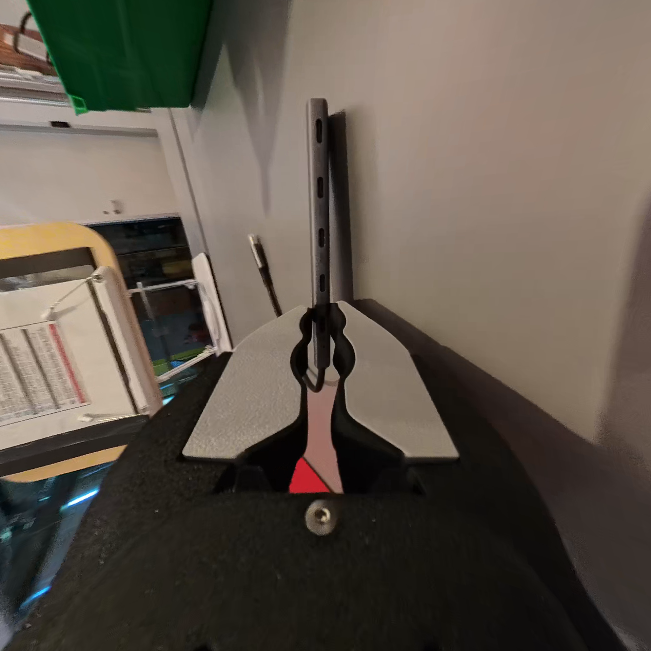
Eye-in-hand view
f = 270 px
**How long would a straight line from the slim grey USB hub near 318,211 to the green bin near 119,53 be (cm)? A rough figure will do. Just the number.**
23

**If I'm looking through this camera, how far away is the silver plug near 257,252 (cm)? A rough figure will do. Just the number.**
23

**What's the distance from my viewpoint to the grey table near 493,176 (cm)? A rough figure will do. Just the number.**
8

